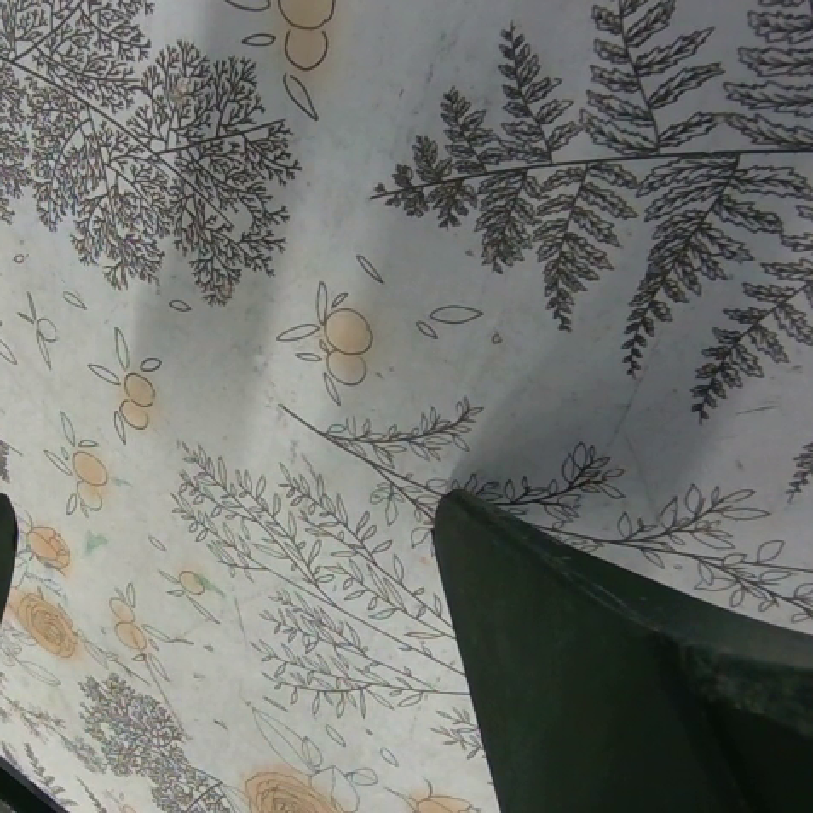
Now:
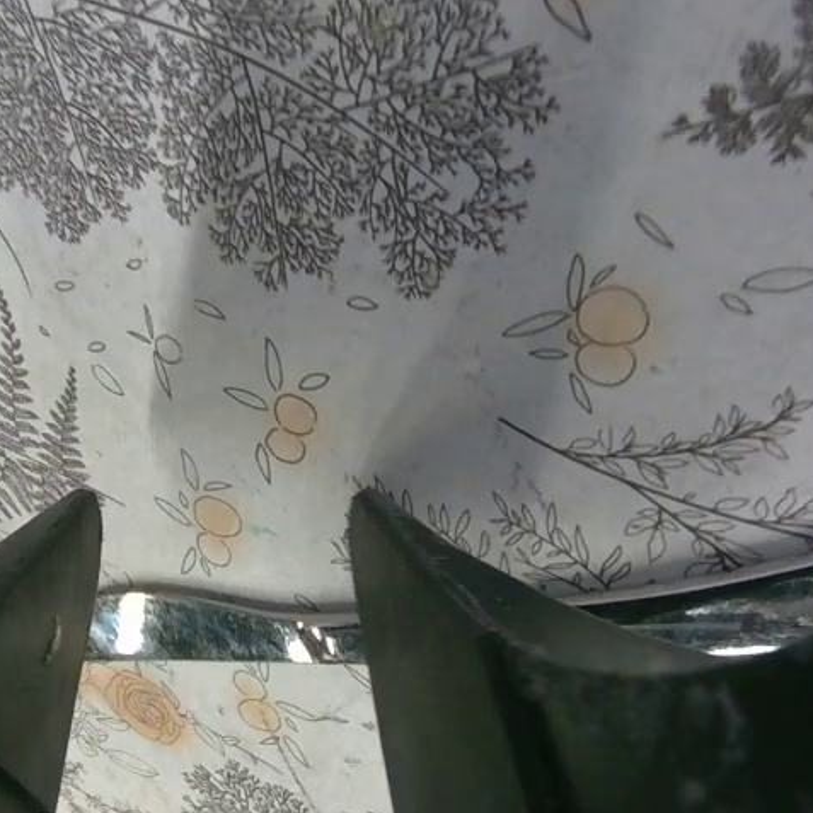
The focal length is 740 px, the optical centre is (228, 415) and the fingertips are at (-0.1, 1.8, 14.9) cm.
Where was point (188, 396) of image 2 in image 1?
[63, 369]
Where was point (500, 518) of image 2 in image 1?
[285, 483]
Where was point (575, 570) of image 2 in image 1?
[339, 528]
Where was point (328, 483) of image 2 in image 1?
[166, 447]
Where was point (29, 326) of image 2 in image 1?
out of view
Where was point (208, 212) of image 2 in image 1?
[69, 222]
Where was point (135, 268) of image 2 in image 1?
[20, 262]
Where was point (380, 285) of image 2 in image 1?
[191, 292]
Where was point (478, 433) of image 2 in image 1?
[266, 415]
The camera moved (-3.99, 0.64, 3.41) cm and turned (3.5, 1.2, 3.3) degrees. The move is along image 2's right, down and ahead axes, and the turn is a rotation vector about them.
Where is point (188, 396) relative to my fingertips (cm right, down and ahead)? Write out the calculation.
Same point in image 1: (63, 369)
Lens distortion: small
Without the rotation = (63, 369) rotated by (-3.5, -1.2, -3.3) degrees = (46, 424)
Shift in x = 46 − 188 = -142 px
Pixels from centre = 46 − 228 = -182 px
Depth = (focal length × move right − pixels from centre × move ahead) ÷ shift = (740 × (-3.99) − (-182) × 3.41) ÷ (-142) = (-2952.6 − (-620.62)) ÷ (-142) = -2331.98 ÷ (-142) = 16.4 cm
Right of the camera = (x − centre x) × depth ÷ focal length = (188 − 228) × 16.4 ÷ 740 = -0.9 cm
Down from the camera = (y − centre y) × depth ÷ focal length = (396 − 415) × 16.4 ÷ 740 = -0.4 cm
Offset = (right, down, depth) − fingertips = (-0.9, -0.4, 16.4) − (-0.1, 1.8, 14.9) = (-0.8, -2.2, 1.5) cm
Between the fingers? no
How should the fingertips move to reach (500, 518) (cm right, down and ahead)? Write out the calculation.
Same point in image 1: (285, 483)
Lens distortion: small
Without the rotation = (285, 483) rotated by (-3.5, -1.2, -3.3) degrees = (275, 526)
Shift in x = 275 − 500 = -225 px
Pixels from centre = 275 − 228 = 47 px
Depth = (focal length × move right − pixels from centre × move ahead) ÷ shift = (740 × (-3.99) − 47 × 3.41) ÷ (-225) = (-2952.6 − 160.27) ÷ (-225) = -3112.87 ÷ (-225) = 13.8 cm
Right of the camera = (x − centre x) × depth ÷ focal length = (500 − 228) × 13.8 ÷ 740 = 5.1 cm
Down from the camera = (y − centre y) × depth ÷ focal length = (518 − 415) × 13.8 ÷ 740 = 1.9 cm
Offset = (right, down, depth) − fingertips = (5.1, 1.9, 13.8) − (-0.1, 1.8, 14.9) = (5.2, 0.1, -1.1) cm
Between the fingers? no
